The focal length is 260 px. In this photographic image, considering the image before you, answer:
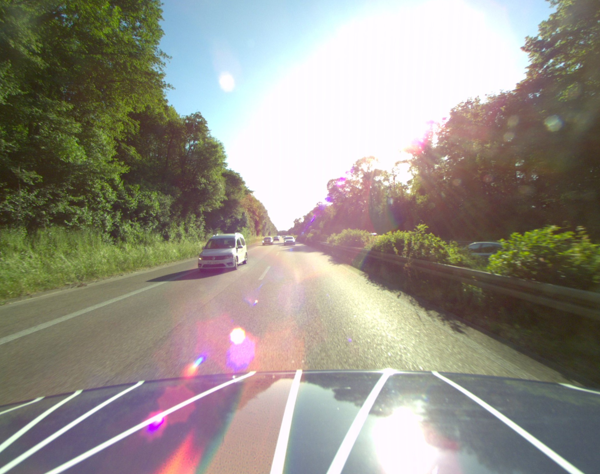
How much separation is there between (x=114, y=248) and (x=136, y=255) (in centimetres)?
275

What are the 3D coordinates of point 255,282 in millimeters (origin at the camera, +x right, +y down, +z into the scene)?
(-1639, 1664, 9628)

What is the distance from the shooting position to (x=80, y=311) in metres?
6.62

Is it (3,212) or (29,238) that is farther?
(29,238)

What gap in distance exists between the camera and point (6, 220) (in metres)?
11.2

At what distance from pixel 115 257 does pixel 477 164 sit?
37.4 m

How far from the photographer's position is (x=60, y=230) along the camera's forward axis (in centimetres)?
1354

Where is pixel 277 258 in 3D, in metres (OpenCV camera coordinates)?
(-1.68, 1.55, 19.48)

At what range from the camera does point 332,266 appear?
531 inches

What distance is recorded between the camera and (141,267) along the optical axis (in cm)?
1392

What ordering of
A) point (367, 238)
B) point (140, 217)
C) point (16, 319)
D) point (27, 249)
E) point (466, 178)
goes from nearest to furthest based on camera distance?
point (16, 319), point (27, 249), point (367, 238), point (140, 217), point (466, 178)

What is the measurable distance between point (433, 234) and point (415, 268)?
33702 mm

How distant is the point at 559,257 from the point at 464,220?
1281 inches

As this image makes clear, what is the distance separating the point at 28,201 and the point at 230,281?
37.1 ft

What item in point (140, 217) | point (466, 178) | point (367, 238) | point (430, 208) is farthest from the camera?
point (430, 208)

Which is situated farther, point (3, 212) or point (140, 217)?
point (140, 217)

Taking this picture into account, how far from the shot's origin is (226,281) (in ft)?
33.0

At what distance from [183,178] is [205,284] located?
31.3 metres

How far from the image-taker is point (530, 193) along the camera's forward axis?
26.3m

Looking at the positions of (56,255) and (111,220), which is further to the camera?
(111,220)

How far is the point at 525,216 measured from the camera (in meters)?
25.7

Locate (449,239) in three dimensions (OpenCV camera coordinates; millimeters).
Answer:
(20131, 393, 35397)

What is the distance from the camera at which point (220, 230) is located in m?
44.3
